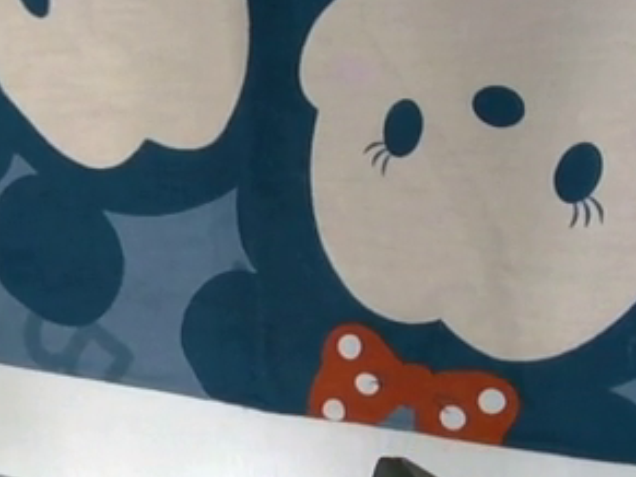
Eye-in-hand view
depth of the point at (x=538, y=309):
12.0in
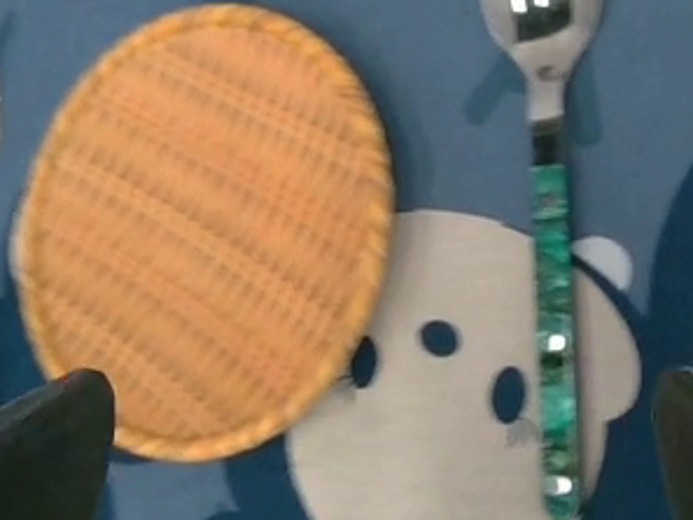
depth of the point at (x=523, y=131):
12.4in
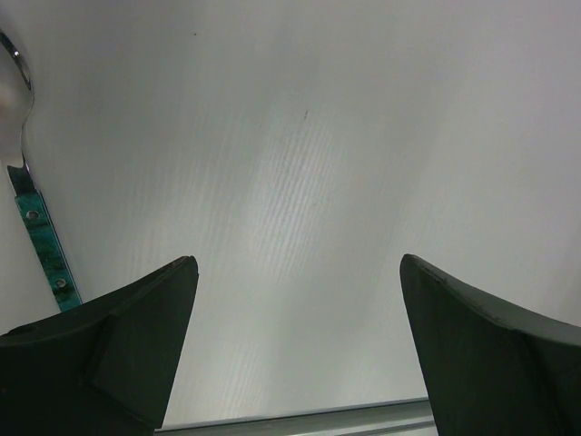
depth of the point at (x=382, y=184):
11.3in
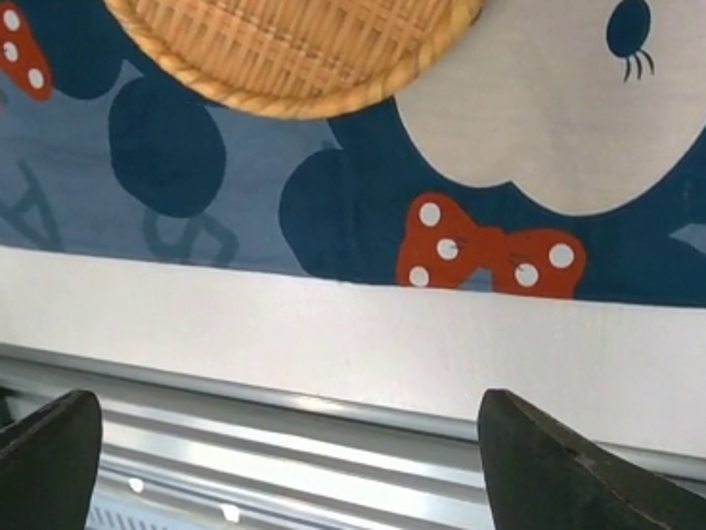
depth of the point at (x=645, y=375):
12.1in
